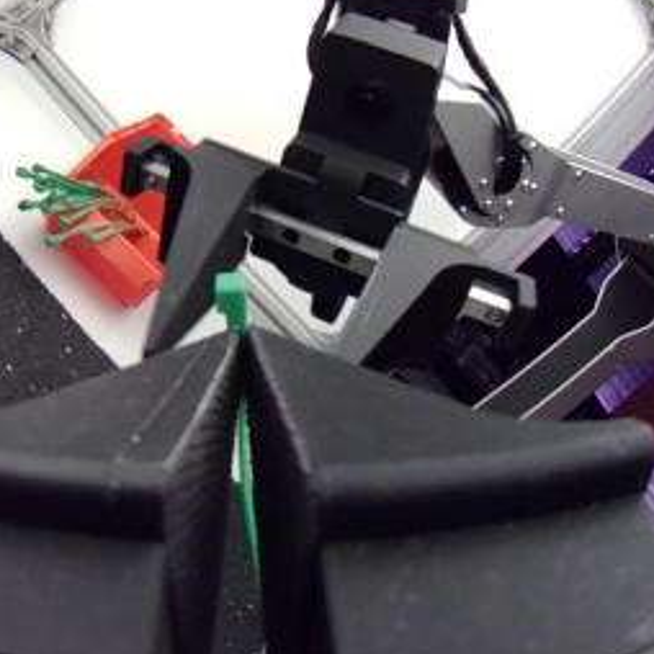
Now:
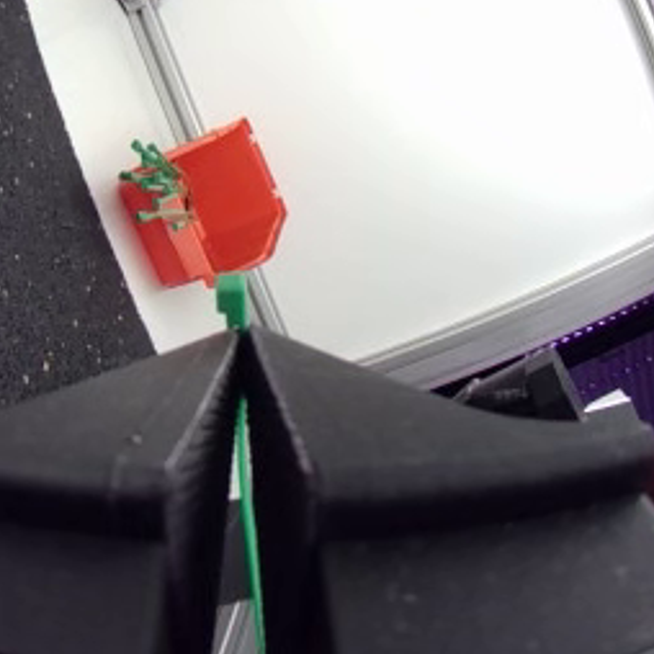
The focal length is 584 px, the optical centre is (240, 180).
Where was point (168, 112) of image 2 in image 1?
[92, 137]
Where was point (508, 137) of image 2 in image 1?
hidden
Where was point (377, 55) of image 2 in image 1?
[273, 4]
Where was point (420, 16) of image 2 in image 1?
out of view
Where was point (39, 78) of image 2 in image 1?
out of view
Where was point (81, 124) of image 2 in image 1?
out of view
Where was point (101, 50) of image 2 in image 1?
out of view
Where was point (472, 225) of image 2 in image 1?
hidden
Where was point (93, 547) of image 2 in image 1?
on the gripper
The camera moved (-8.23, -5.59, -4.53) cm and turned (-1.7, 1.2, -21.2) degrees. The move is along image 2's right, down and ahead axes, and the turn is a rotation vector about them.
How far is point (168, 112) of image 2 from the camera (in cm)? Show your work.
In image 1: (92, 137)
Lens distortion: small
With the camera's turn undone = (92, 137) rotated by (1.7, -1.2, 21.2) degrees = (108, 66)
Disparity in x = 108 − 168 = -60 px
Pixels from centre = 108 − 240 = -132 px
Depth = (focal length × move right − pixels from centre × move ahead) ÷ disparity = (584 × (-8.23) − (-132) × (-4.53)) ÷ (-60) = (-4806.32 − 597.96) ÷ (-60) = -5404.28 ÷ (-60) = 90.1 cm
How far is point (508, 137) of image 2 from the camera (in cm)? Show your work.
In image 1: hidden, so can't triangulate
Depth ≈ 81.5 cm
